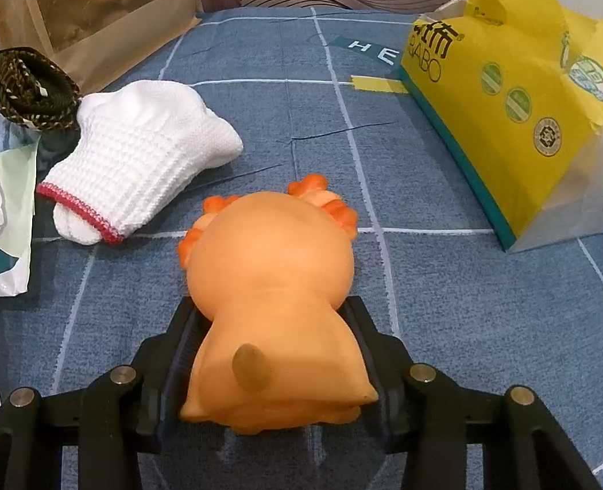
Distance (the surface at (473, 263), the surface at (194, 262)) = 11.5 cm.
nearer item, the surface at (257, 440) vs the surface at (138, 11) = The surface at (257, 440).
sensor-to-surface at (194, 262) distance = 10.3 cm.
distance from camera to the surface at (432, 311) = 12.9 cm.
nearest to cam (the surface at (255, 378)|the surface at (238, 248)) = The surface at (255, 378).
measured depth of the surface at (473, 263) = 14.3 cm.
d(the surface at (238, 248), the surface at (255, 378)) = 3.8 cm.
